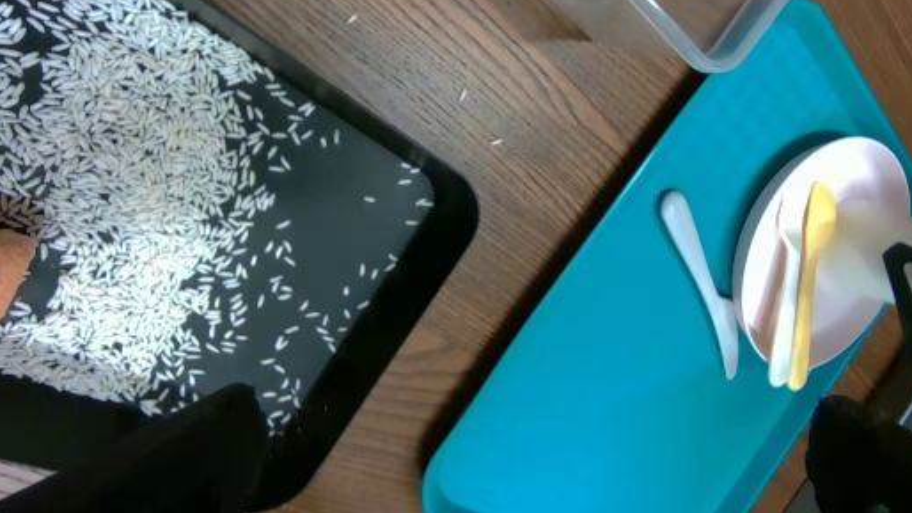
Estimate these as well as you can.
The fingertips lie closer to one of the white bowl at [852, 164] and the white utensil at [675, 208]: the white utensil.
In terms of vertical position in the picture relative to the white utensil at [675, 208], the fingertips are further down.
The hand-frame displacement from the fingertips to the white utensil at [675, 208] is 9 cm right, 9 cm down and 26 cm forward.
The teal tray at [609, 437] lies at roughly 41 cm from the camera.
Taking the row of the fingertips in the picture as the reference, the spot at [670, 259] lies above it.
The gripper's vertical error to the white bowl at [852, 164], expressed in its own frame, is 9 cm down.
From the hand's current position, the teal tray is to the right.
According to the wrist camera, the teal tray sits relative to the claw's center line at 25 cm down.
